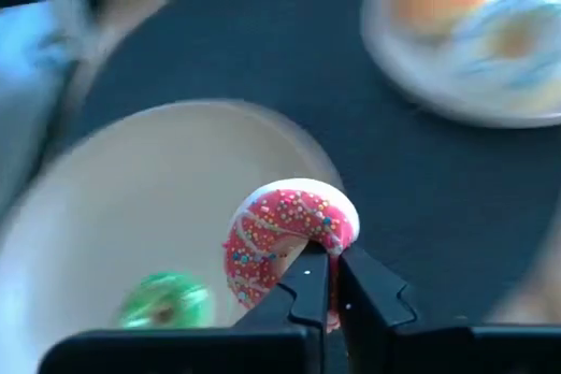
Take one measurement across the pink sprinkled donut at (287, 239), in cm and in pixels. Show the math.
Actual size: about 4.3 cm
Opposite edges: (225, 266), (343, 194)
Apparent size = sqrt((343 - 225)^2 + (266 - 194)^2) = 138 px
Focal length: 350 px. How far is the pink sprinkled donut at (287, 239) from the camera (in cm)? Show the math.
Distance = focal length * actual size / apparent size = 350 * 4.3 / 138 = 10.9 cm
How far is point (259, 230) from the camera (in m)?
0.104
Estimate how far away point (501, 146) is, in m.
0.218
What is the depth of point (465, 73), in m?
0.217
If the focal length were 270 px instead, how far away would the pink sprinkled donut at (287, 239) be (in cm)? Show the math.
Distance = focal length * actual size / apparent size = 270 * 4.3 / 138 = 8.4 cm
